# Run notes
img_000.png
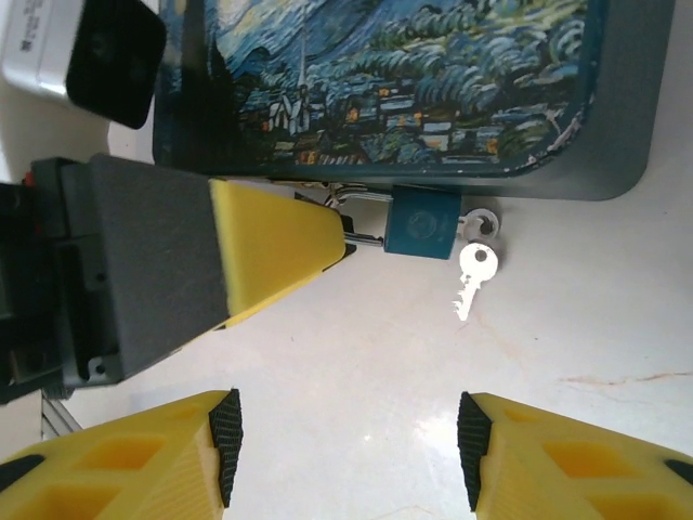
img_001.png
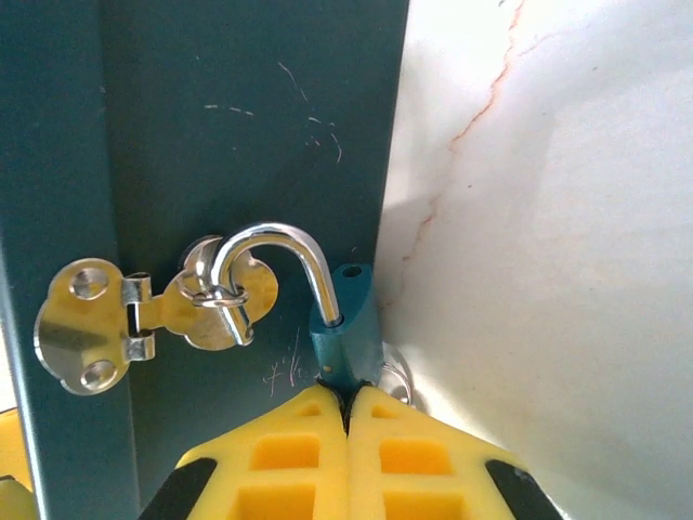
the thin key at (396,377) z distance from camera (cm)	10.8
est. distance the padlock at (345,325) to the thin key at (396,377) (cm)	3.3
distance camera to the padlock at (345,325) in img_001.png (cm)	8.4
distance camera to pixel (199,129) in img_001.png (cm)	6.8
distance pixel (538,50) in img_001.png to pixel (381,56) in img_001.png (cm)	3.1
